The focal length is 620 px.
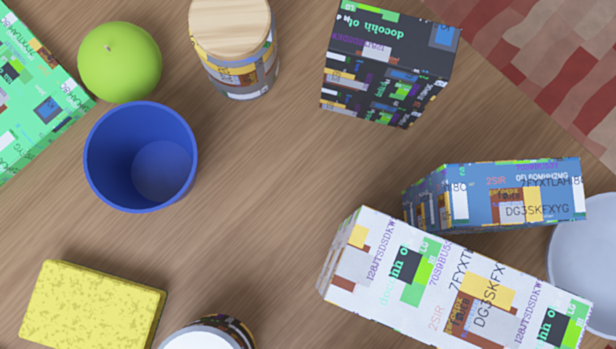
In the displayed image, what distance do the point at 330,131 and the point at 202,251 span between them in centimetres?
16.4

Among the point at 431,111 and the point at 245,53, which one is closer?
the point at 245,53

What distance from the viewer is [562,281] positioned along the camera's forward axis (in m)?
0.570

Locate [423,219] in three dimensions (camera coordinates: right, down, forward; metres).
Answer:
(0.091, 0.036, 0.494)

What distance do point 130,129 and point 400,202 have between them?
25.4cm

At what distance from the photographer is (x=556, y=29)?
5.013 feet

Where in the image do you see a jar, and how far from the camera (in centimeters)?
[236,46], 46.7 centimeters

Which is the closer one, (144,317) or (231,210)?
(144,317)

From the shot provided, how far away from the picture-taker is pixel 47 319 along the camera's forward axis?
529 mm

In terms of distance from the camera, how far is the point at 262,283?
573mm

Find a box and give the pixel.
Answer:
(496, 196)

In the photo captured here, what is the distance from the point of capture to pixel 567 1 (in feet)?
5.047

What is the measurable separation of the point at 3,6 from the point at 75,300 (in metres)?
0.282

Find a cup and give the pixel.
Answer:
(141, 158)

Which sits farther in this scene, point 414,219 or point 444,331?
point 414,219

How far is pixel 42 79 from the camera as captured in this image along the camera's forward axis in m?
0.572

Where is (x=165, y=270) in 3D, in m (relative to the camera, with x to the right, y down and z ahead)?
(-0.131, 0.088, 0.573)

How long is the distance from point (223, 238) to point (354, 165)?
0.141 m

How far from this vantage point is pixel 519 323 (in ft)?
1.212

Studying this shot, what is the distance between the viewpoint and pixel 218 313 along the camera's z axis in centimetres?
56.9
